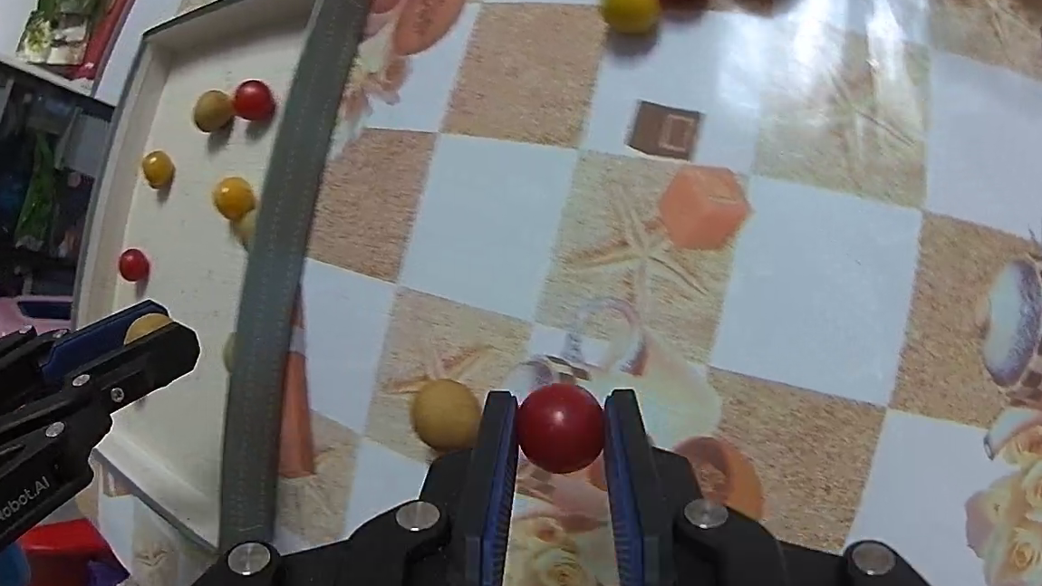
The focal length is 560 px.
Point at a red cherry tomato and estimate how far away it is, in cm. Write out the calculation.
Pixel: (558, 421)
Opposite edges: (559, 383), (559, 473)
Size in the image = 473 - 383 = 90 px
True size ~ 2.0 cm
Depth = focal length * true size / size in the image = 560 * 2.0 / 90 = 12.4 cm
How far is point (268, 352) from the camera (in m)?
0.226
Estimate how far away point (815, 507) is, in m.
0.155
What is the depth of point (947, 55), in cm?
15.9
